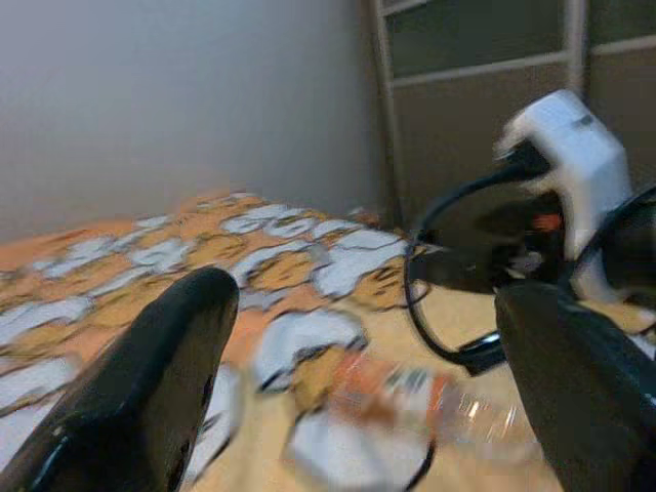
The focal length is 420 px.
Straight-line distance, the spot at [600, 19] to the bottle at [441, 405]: 94 cm.
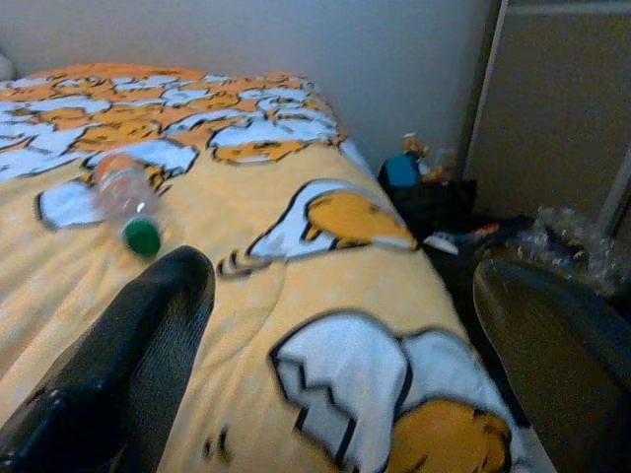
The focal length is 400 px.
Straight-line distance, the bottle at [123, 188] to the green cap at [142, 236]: 9 cm.
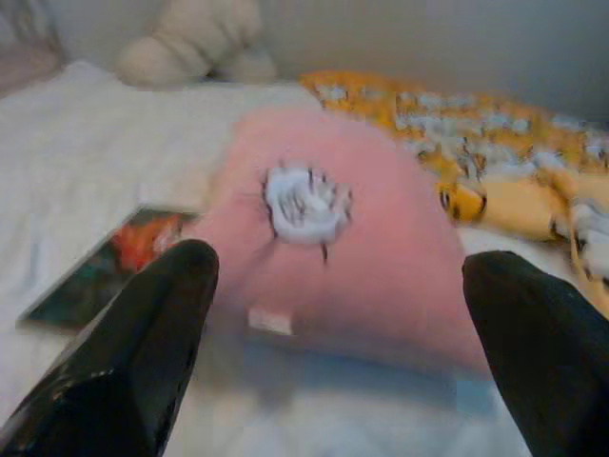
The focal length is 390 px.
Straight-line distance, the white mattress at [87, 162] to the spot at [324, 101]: 65 cm.
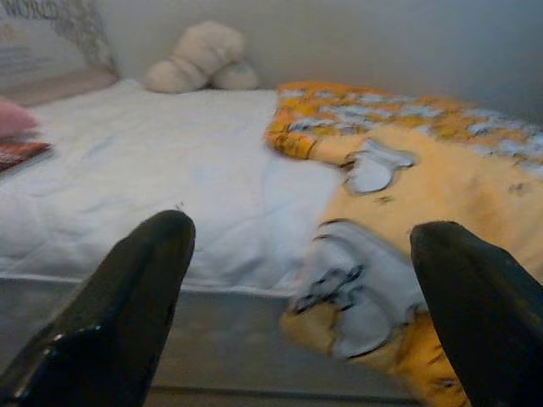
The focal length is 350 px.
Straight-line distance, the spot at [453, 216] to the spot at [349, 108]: 75 cm.
